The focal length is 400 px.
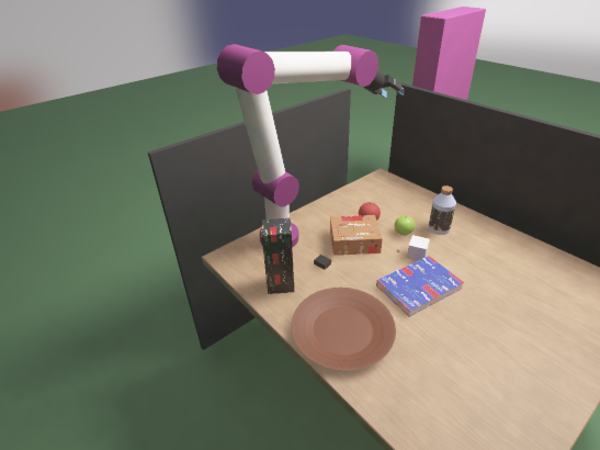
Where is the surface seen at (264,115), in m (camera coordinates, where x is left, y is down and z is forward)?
(0.084, -0.261, 0.957)

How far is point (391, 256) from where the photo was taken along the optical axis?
3.836ft

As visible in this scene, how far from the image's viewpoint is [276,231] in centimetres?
95.8

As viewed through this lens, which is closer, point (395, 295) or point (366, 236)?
point (395, 295)

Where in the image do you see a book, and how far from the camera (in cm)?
(419, 285), 103.9 cm

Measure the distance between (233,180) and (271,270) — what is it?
0.483 metres

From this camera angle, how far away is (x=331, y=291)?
103.8cm

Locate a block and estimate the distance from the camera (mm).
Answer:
[418,248], 1125 mm

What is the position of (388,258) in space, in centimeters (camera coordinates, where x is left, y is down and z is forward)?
(-25.6, 9.6, 116.2)

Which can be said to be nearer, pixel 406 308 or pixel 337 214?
pixel 406 308

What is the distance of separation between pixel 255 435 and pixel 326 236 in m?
0.736

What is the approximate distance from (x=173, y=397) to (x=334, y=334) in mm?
878

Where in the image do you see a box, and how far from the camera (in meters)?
(278, 255), 0.986 meters

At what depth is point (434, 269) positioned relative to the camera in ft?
3.566

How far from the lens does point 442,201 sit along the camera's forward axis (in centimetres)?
118.4

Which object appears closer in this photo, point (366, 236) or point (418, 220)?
point (366, 236)

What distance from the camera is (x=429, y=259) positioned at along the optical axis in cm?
111.9

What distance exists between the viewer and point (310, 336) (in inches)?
37.06

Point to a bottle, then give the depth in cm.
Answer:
[442,212], 119.3 cm

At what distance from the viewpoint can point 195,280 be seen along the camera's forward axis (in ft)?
4.845

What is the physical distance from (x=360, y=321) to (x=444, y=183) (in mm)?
732
